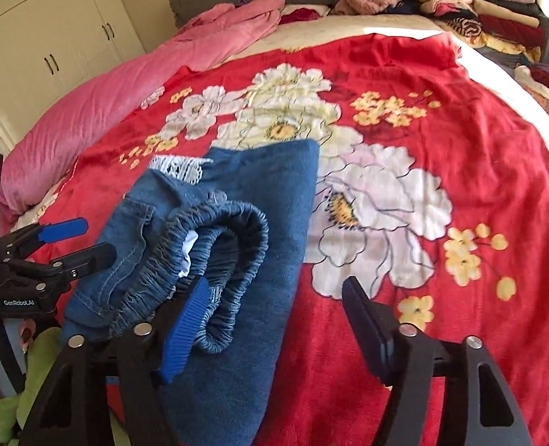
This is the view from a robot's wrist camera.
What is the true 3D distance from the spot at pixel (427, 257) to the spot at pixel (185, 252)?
about 14.6 cm

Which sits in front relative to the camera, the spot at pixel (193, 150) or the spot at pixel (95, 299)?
the spot at pixel (95, 299)

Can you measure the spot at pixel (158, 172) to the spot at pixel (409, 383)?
about 22.6 cm

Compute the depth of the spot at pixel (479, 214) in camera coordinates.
about 13.9 cm

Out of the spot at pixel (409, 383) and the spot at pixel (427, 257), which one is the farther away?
the spot at pixel (427, 257)

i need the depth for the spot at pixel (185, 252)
about 12.4 cm

